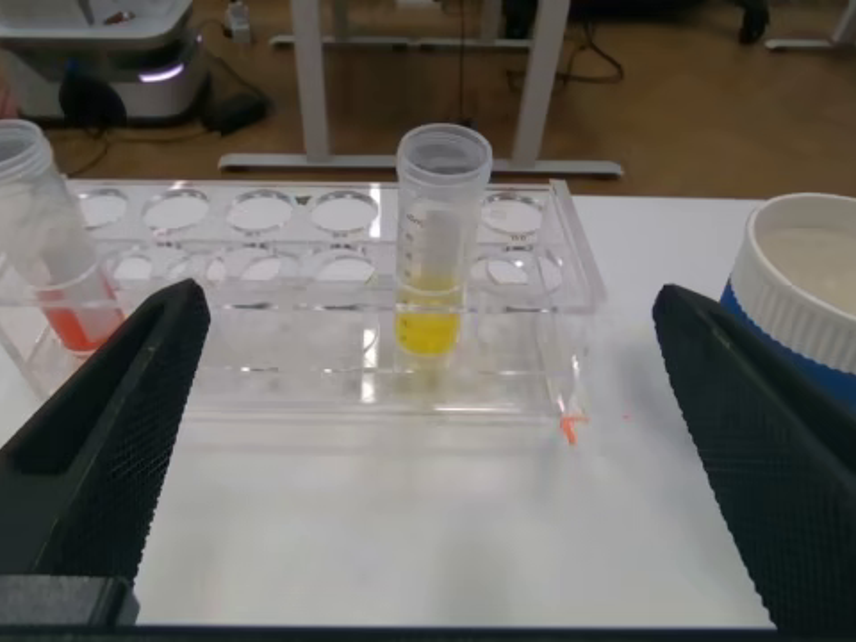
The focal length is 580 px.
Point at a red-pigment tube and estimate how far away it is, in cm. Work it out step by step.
Location: (38, 232)
Edge pixels: (4, 255), (79, 208)
Span in the image = √((79 − 4)² + (255 − 208)²) = 89 px
True span ≈ 3.2 cm
Depth = focal length × true span / span in the image = 580 × 3.2 / 89 = 20.9 cm
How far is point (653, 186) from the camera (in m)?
1.683
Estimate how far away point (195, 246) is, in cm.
23.9
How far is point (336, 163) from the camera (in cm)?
169.6
